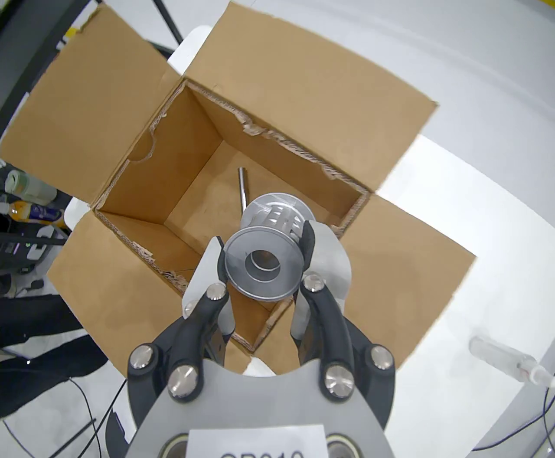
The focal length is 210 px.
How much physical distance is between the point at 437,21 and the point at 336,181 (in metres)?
1.635

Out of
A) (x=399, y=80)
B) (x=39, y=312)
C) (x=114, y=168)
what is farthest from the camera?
(x=39, y=312)

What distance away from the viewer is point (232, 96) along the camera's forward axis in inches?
10.80

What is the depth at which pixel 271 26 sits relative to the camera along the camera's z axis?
270 millimetres

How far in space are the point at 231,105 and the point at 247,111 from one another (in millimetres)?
31

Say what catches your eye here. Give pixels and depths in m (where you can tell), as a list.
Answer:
- open cardboard box (298, 86): 0.256 m
- thin metal rod (243, 184): 0.408 m
- grey metal spool (268, 242): 0.113 m
- small clear bottle (507, 356)

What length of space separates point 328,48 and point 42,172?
39.6 cm

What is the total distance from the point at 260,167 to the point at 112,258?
0.287 metres

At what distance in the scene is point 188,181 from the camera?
43.0cm

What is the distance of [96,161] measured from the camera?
282 mm

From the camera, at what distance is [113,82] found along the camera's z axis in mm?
257

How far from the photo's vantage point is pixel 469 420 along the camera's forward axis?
1.044ft

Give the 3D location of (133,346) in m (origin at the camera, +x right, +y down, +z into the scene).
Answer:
(-0.167, 0.148, 0.252)

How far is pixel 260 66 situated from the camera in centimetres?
26.9

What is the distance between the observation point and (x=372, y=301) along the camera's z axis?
21.9 cm

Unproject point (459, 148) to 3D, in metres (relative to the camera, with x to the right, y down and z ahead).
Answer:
(0.912, -0.371, 0.945)

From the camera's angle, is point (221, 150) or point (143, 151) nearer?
point (143, 151)

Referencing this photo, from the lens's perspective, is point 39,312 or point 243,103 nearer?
point 243,103
